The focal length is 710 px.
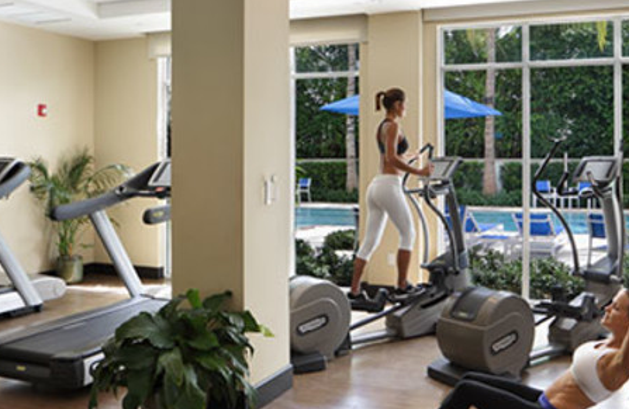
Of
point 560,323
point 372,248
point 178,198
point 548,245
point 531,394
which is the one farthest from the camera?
point 548,245

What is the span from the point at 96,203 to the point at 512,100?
13.1 ft

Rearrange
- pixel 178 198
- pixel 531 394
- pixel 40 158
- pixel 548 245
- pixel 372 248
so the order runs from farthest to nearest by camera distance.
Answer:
pixel 40 158 → pixel 548 245 → pixel 372 248 → pixel 178 198 → pixel 531 394

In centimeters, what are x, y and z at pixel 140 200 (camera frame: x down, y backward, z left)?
(-4, -845, 200)

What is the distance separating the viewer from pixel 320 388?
4.16 m

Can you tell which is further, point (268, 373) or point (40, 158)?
point (40, 158)

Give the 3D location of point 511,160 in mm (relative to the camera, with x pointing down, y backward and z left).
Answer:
(-425, -6852, -1929)

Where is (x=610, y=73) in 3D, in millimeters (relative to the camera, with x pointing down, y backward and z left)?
(-1220, -6507, -2758)

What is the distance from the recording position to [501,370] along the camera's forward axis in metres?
4.16

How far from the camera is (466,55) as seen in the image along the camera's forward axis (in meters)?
6.97

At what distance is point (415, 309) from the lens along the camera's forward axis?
549 cm

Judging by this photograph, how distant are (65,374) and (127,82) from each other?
16.8ft

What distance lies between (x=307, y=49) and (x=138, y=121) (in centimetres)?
220

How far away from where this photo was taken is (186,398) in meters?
3.03

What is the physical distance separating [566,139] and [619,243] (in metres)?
2.01

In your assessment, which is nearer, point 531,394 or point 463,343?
point 531,394

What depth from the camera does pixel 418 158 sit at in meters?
5.70

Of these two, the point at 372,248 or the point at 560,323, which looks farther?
the point at 372,248

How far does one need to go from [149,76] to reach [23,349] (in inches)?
186

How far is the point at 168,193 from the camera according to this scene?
4.77 m

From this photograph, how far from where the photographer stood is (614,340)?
2.53m

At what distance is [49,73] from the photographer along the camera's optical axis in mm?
8261

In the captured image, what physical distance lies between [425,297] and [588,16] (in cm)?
309
